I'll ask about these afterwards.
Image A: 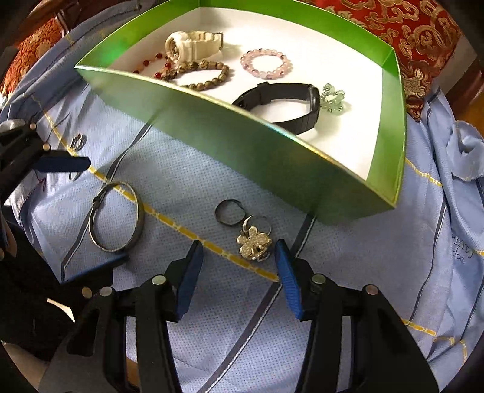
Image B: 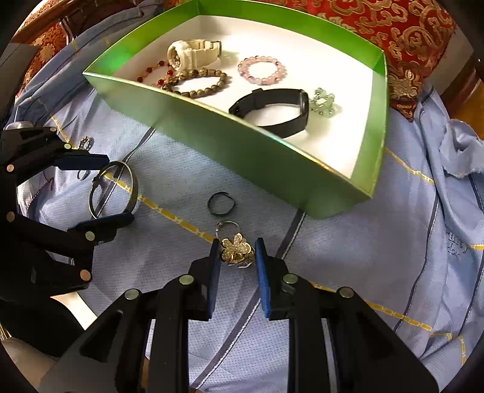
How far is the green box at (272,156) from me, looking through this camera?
0.096 m
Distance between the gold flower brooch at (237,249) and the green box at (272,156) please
0.062 m
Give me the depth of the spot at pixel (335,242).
0.135 m
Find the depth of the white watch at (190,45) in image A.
0.141 m
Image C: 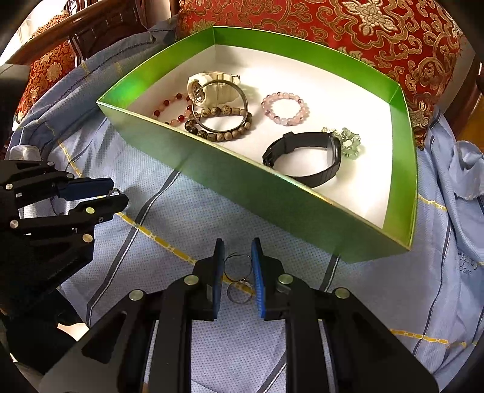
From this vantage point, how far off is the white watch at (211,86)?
0.172 m
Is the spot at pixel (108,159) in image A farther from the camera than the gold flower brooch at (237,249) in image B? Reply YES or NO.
YES
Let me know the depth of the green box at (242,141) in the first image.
0.091 m
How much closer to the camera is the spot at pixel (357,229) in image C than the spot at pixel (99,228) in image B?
0.023 m
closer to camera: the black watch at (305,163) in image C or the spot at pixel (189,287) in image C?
The spot at pixel (189,287) in image C
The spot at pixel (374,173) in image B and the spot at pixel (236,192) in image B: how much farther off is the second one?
0.074 m
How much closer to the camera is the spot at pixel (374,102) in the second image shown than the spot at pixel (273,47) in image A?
0.057 m
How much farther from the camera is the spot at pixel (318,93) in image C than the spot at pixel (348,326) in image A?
0.104 m
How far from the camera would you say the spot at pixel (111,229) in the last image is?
0.148 m
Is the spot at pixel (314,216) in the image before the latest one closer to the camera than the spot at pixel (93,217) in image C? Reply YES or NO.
NO
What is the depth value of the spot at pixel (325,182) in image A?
0.079 m
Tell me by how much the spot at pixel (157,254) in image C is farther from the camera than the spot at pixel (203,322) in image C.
0.023 m
